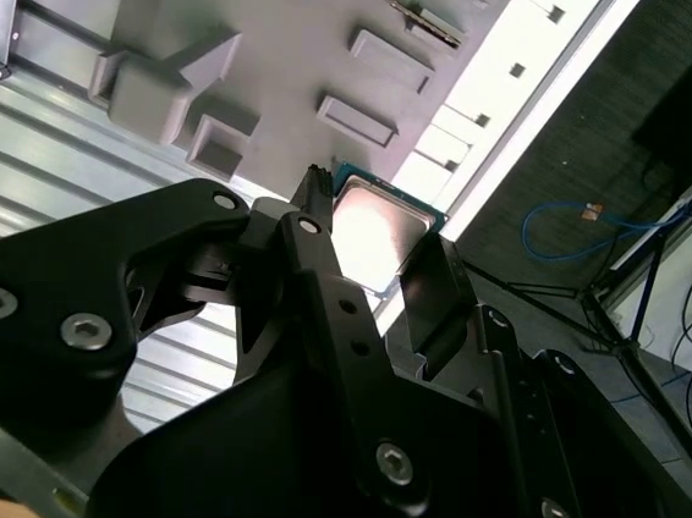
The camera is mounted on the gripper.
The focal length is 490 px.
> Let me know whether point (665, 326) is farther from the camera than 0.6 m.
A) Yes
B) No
A)
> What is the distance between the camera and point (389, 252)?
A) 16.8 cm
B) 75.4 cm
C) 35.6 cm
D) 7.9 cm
A)
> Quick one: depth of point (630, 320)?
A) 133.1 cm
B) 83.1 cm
A)
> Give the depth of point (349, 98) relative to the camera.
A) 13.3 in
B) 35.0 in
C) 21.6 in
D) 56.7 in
A)
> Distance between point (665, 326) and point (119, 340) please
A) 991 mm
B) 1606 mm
B)
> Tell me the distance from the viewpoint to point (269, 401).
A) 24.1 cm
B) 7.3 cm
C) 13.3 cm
B)
